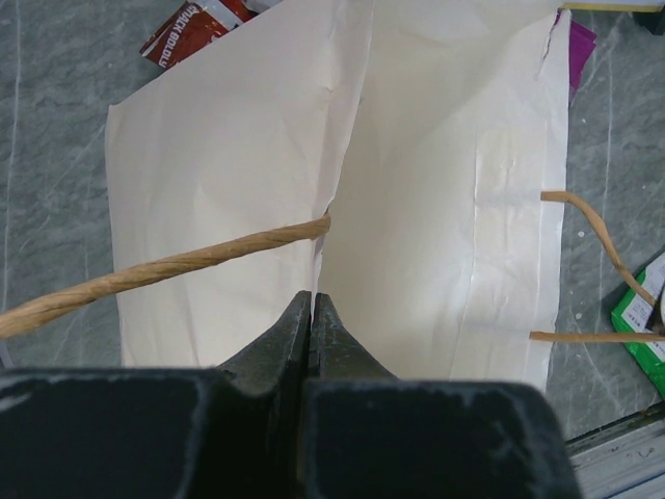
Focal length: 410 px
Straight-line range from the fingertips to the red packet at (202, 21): 353 mm.
